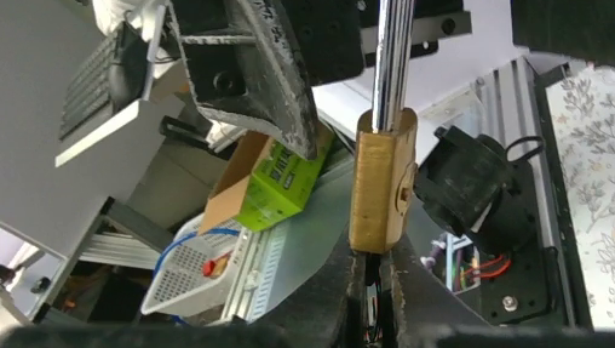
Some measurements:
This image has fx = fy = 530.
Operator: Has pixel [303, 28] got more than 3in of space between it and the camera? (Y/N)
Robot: Y.
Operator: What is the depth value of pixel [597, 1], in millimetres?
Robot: Roughly 139mm.
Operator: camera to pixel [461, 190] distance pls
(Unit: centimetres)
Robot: Roughly 45.2cm.
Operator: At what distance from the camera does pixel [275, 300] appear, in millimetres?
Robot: Roughly 812mm.
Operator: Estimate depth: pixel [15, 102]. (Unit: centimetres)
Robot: Roughly 220.2cm.
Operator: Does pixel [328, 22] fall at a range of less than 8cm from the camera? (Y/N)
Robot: N.
